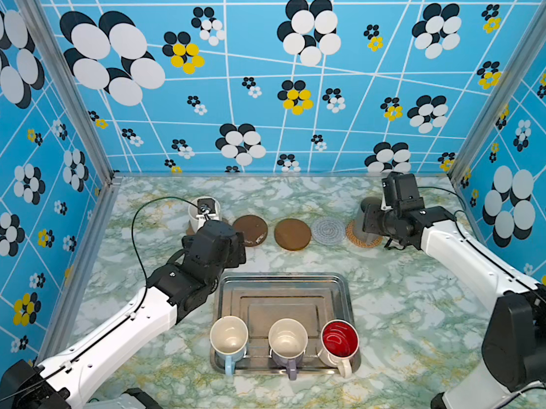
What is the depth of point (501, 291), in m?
0.481
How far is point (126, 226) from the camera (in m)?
1.096
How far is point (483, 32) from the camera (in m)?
0.897
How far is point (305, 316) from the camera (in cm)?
92.5
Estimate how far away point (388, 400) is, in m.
0.794
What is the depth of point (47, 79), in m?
0.934
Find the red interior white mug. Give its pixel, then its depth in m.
(340, 339), 0.859 m
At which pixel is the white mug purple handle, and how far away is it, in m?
(288, 339), 0.870 m
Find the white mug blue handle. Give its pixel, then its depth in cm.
(229, 336), 86.9 cm
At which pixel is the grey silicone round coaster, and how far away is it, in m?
(327, 231), 1.075 m
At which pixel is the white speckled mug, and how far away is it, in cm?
(200, 210), 67.3 cm
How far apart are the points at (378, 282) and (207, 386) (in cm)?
50.8
